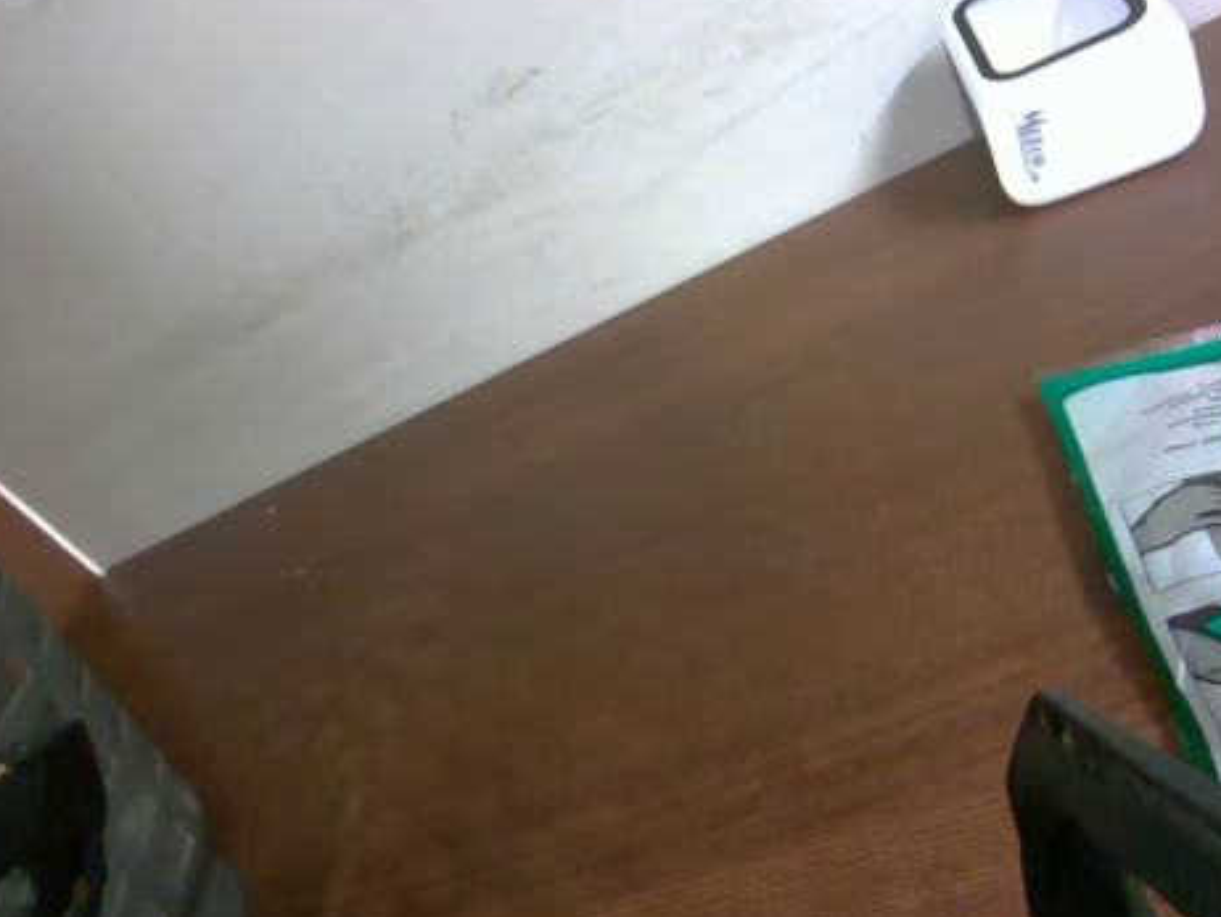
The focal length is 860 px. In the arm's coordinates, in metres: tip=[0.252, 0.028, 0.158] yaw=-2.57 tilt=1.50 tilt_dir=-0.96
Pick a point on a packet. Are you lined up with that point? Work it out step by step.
Packet: pixel (1217, 429)
Spot straight below the gripper: below the image
Offset right in the image ≈ 0.163 m
Offset up in the image ≈ 0.168 m
Image right, in the arm's axes = (cos(yaw), sin(yaw)) = (cos(-2.57), sin(-2.57)) = (-0.841, -0.541)
Image up, in the arm's axes = (-sin(yaw), cos(yaw)) = (0.541, -0.841)
Move = offset right × image right + offset up × image up = 0.163 × (-0.841, -0.541) + 0.168 × (0.541, -0.841) = (-0.046, -0.229) m
Goal = tip + move = (0.252, 0.028) + (-0.046, -0.229) = (0.206, -0.201) m
Length of the move = √((-0.046)² + (-0.229)²) = 0.234 m
Lined up (within 0.02 m)? 0.234 ≥ 0.02, so no
